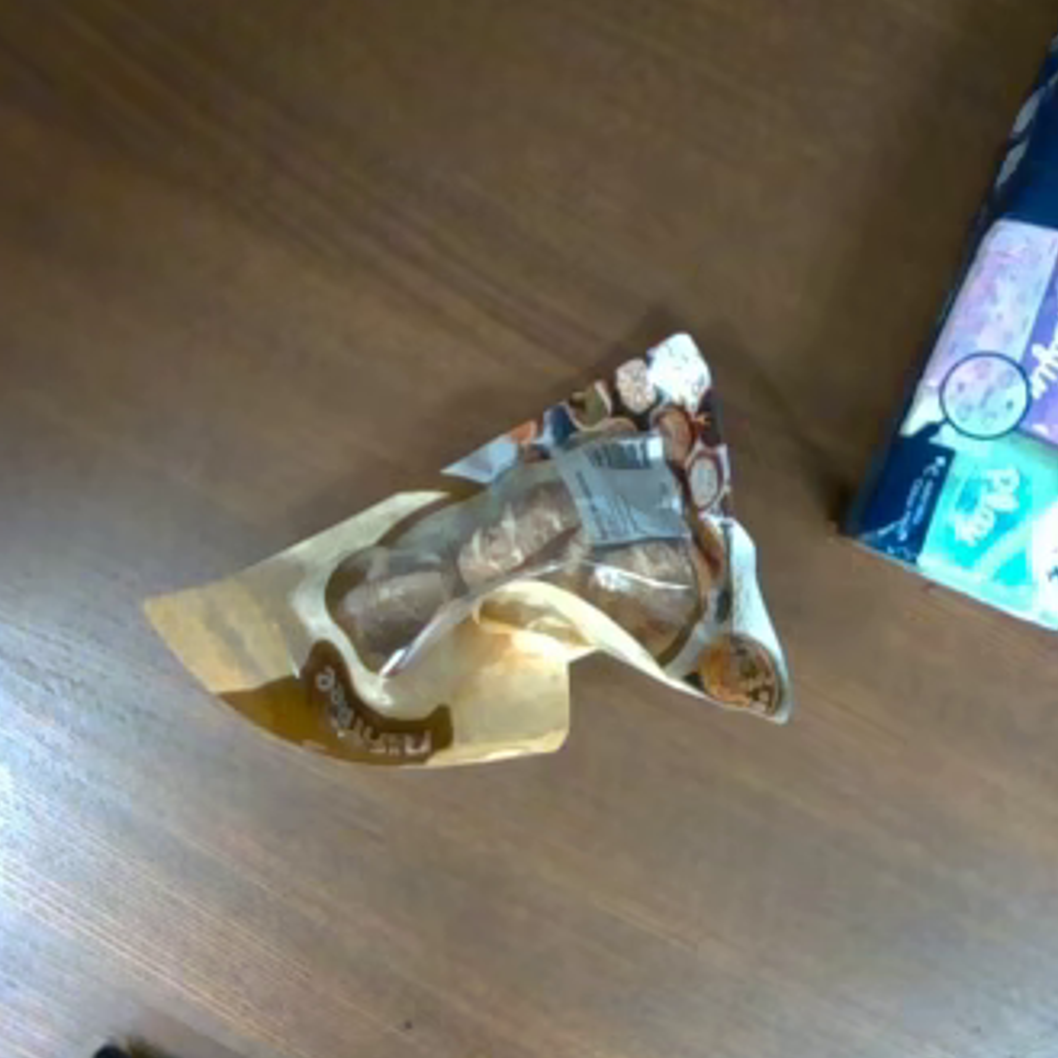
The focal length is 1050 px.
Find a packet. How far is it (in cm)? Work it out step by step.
Pixel: (390, 644)
Edge pixels: (297, 745), (733, 525)
Span in the image = √((733 - 297)² + (745 - 525)²) = 488 px
Real span ≈ 16.3 cm
Depth = focal length × real span / span in the image = 1050 × 16.3 / 488 = 35.1 cm
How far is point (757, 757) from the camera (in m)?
0.393
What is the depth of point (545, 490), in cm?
36.1
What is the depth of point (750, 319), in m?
0.384
